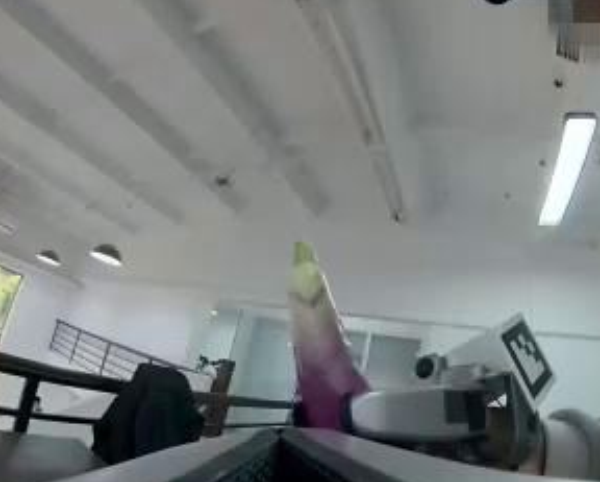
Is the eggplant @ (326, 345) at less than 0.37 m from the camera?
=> yes
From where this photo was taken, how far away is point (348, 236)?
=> approximately 4.17 m
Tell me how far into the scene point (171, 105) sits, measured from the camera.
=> approximately 3.28 m
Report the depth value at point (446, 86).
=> approximately 2.23 m
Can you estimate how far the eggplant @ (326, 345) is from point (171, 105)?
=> approximately 3.78 m
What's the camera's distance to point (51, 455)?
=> approximately 0.76 m
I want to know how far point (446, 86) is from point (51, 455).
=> approximately 3.14 m
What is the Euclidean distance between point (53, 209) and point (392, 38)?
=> approximately 6.60 m
